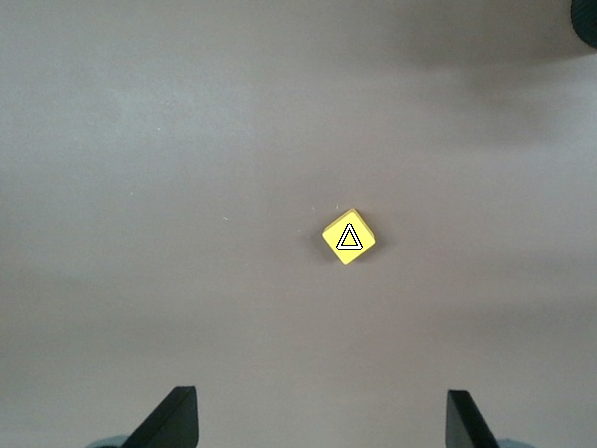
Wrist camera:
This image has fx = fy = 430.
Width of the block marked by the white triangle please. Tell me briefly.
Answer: Something like 55 mm.
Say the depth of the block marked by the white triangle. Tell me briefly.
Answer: Roughly 529 mm from the viewpoint.
